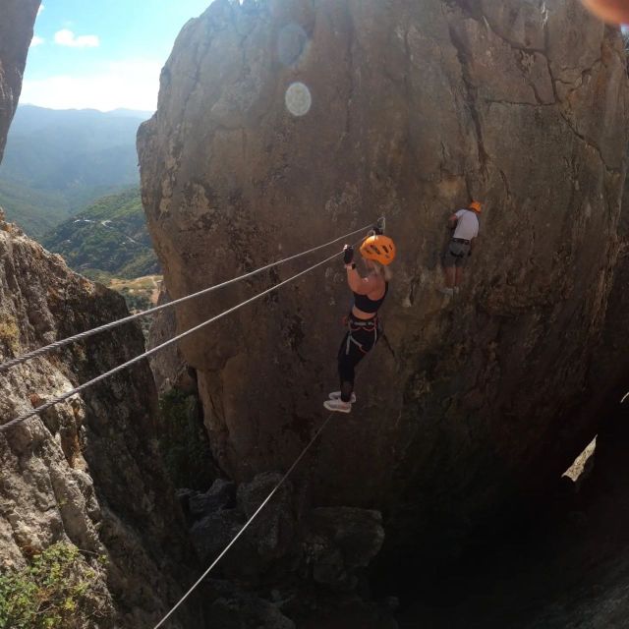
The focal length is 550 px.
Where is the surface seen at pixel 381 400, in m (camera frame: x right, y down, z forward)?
(1.09, 1.39, 8.83)

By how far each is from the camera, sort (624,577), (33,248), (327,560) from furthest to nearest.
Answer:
(327,560) → (624,577) → (33,248)

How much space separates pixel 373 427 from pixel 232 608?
3.40 metres

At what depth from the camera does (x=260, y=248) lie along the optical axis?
8641 mm

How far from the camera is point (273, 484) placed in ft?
30.2

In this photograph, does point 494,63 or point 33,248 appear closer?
point 33,248

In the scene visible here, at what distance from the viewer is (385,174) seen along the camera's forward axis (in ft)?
25.5

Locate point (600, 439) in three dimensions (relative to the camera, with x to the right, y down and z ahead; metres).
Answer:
(7.48, 3.28, 14.31)

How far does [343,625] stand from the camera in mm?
8391

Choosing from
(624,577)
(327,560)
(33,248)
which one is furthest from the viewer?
(327,560)

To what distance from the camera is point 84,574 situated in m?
4.48

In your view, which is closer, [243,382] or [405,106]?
[405,106]

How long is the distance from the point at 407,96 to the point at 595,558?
326 inches

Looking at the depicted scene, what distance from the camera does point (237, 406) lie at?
32.0 feet

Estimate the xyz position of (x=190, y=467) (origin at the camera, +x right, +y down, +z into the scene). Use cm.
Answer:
(-253, 311, 1112)

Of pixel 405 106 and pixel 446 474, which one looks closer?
pixel 405 106

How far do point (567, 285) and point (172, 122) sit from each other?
292 inches

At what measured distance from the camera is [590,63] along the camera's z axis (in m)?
9.10

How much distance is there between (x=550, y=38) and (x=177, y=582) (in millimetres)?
9415

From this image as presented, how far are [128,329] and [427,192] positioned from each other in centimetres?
447

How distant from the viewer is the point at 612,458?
13.1 meters

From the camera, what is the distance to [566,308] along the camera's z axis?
33.4 feet

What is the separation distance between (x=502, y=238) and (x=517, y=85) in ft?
7.52
